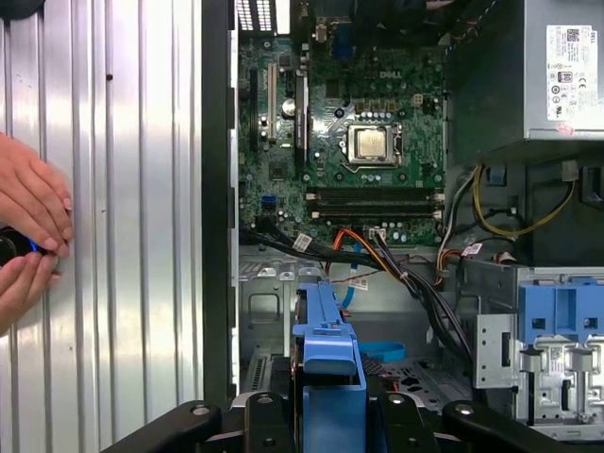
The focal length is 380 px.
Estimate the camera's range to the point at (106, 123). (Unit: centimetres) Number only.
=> 45.3
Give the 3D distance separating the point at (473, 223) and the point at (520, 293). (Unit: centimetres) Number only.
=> 16.9
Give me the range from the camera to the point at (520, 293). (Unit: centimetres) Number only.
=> 30.1
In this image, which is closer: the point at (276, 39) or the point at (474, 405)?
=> point at (474, 405)
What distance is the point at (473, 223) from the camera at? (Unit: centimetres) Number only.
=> 45.5
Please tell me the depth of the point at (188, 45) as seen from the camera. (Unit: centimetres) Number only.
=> 45.5
